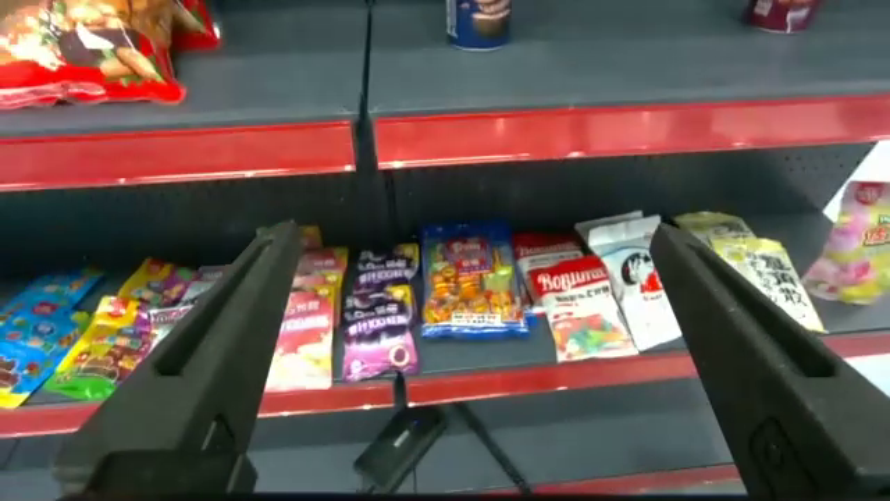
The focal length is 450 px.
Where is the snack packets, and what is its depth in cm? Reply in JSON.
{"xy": [473, 284], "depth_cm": 72.1}
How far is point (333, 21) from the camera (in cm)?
53.3
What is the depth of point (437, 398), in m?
0.661
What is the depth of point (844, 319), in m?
0.715
